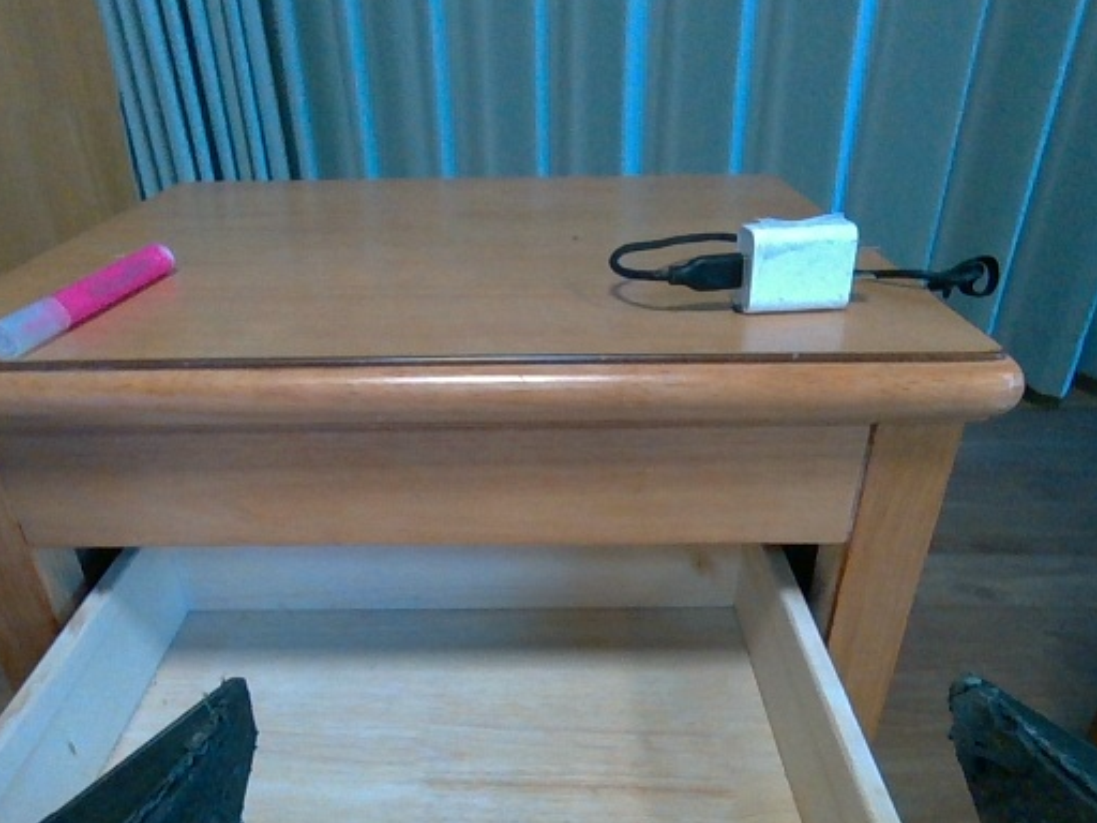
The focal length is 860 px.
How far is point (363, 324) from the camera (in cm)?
37.0
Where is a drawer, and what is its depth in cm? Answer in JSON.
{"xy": [564, 779], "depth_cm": 40.8}
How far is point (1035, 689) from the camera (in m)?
0.836
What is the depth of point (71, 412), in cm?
33.9
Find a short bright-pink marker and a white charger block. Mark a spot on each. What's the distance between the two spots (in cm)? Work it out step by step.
Short bright-pink marker: at (11, 337), depth ≈ 34.0 cm
White charger block: at (798, 262), depth ≈ 35.9 cm
Offset in the image plane ≈ 32.3 cm
Depth offset = 35.9 - 34.0 = 1.9 cm
Distance = sqrt(offset in the image plane^2 + depth offset^2) = sqrt(32.3^2 + 1.9^2) = 32.4 cm
